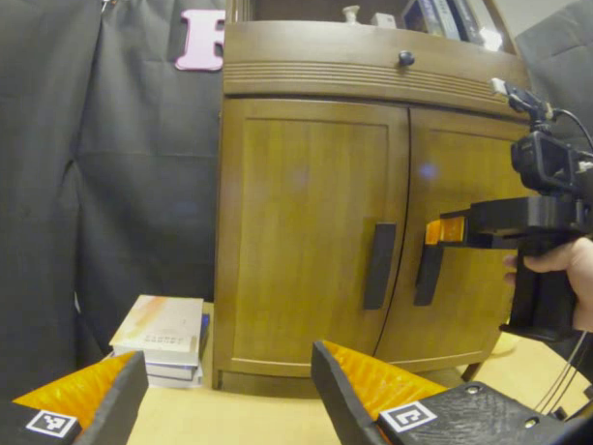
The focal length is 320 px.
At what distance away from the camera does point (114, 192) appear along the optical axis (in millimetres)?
903

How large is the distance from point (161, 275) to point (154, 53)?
3.084 ft

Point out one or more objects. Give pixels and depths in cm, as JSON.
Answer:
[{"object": "dark knob", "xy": [405, 58], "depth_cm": 40.6}, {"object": "brown wooden shoe cabinet", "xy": [320, 136], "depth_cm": 44.7}]

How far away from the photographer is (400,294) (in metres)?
0.50

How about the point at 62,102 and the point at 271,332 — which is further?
the point at 62,102

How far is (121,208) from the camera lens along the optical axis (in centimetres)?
91.7

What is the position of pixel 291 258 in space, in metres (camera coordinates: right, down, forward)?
(-0.006, 0.064, 0.481)

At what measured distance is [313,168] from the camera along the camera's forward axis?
45.6cm

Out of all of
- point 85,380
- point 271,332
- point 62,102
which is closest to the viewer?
point 85,380

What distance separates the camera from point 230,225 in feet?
1.53

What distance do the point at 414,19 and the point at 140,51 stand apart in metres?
0.96

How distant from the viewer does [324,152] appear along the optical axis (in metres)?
0.45

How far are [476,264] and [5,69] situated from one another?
4.246 ft

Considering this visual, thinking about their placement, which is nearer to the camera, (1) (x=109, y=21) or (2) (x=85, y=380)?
(2) (x=85, y=380)

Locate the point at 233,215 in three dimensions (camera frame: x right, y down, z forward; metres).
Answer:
(-0.095, -0.012, 0.464)

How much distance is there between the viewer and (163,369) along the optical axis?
0.53 m

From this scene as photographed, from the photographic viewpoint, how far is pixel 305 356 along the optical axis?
52.5 cm

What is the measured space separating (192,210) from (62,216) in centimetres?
43.9
